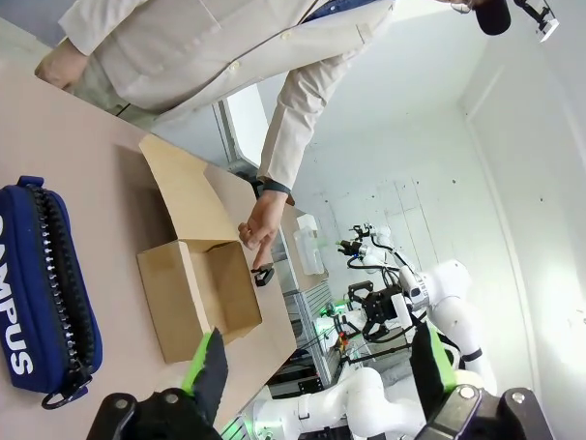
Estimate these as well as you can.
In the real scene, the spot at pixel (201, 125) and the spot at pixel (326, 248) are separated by 1.98 m, point to point.
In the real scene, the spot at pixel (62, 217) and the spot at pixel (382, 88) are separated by 2.75 m, point to point.
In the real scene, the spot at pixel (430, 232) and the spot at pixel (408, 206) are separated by 0.33 m, point to point.
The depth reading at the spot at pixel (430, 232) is 3.18 m.
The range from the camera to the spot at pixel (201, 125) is 1.73 m.
